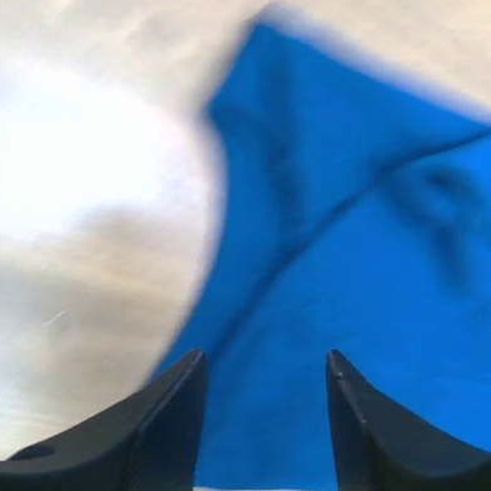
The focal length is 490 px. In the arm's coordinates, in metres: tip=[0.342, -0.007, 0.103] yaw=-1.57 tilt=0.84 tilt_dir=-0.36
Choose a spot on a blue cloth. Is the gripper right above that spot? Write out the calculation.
Blue cloth: pixel (421, 239)
Going straight down, the gripper lands at: (205, 321)
Error right in the image ≈ 0.112 m
Error up in the image ≈ 0.038 m
Image right, in the arm's axes = (cos(yaw), sin(yaw)) = (cos(-1.57), sin(-1.57)) = (0.001, -1.000)
Image up, in the arm's axes = (-sin(yaw), cos(yaw)) = (1.000, 0.001)
Move = error right × image right + error up × image up = 0.112 × (0.001, -1.000) + 0.038 × (1.000, 0.001) = (0.038, -0.112) m
New position = tip + move = (0.342, -0.007) + (0.038, -0.112) = (0.380, -0.119) m
Length of the move = √(0.038² + (-0.112)²) = 0.118 m
Lined up (within 0.02 m)? 0.118 ≥ 0.02, so no
